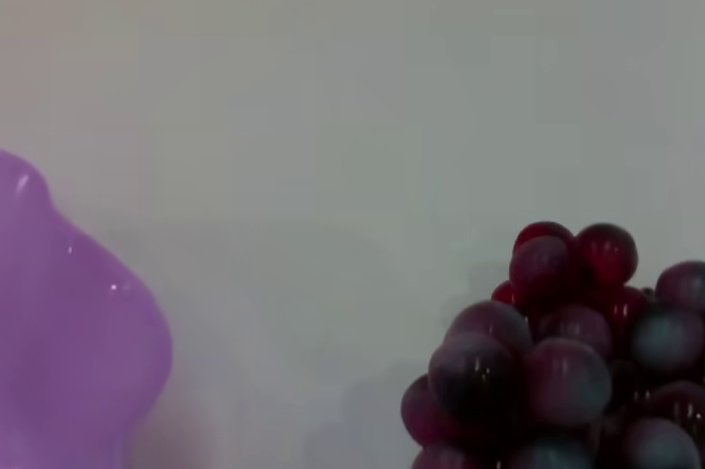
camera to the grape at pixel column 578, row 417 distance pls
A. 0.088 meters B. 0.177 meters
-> B
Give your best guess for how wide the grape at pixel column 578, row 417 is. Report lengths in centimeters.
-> 1.8 centimeters
